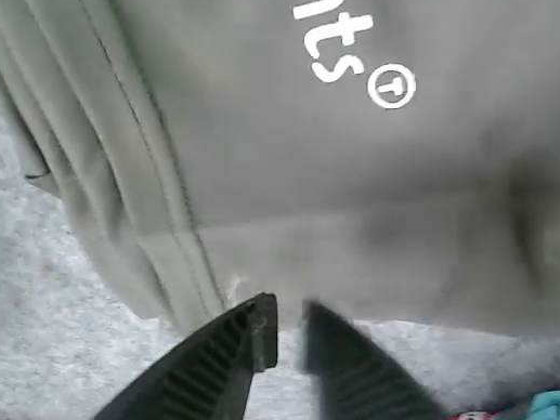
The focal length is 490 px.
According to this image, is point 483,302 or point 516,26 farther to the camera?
point 483,302

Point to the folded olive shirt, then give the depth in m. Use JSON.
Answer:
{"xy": [389, 185], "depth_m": 0.162}

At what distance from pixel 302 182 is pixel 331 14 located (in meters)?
0.052

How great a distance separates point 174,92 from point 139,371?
0.138 m

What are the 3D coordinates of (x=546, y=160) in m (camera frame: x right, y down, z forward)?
(0.083, -0.015, 0.152)

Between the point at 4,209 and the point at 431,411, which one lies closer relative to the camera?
the point at 431,411

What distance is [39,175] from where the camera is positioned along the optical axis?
0.185 metres

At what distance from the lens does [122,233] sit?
0.179 m

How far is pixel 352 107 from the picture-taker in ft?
0.515

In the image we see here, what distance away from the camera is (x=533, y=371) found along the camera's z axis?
20.9 cm

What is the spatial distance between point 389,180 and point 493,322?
0.074 meters

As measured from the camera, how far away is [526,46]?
0.462ft

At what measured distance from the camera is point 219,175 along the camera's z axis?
6.62 inches

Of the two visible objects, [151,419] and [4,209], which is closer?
[151,419]

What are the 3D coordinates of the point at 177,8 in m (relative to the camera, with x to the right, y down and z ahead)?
(-0.030, -0.059, 0.147)

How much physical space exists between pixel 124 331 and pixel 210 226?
0.254 feet

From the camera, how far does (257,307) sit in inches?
4.90

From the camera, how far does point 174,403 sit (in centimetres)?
9.1
